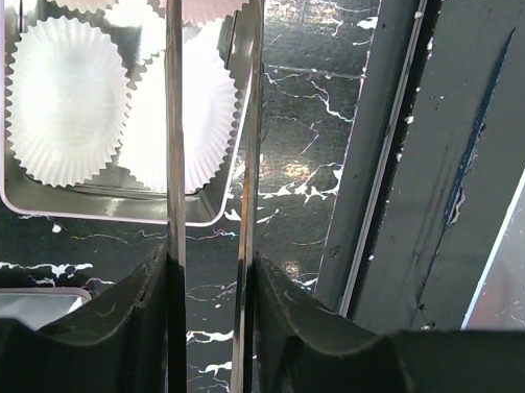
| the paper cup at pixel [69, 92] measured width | 5.6 cm |
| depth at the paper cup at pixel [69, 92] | 20.4 cm |
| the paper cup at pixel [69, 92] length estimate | 8.4 cm |
